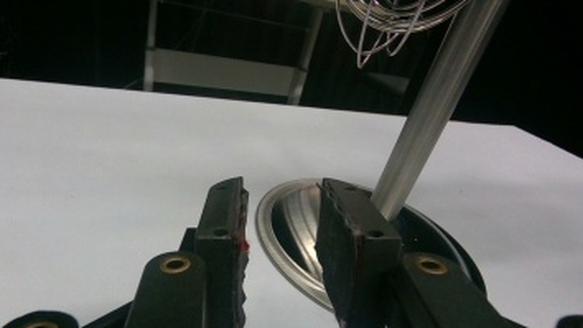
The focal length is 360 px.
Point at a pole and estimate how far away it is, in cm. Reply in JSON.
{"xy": [425, 124], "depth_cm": 18.7}
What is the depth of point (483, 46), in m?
0.165
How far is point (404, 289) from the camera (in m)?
0.067
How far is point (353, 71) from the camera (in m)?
2.048
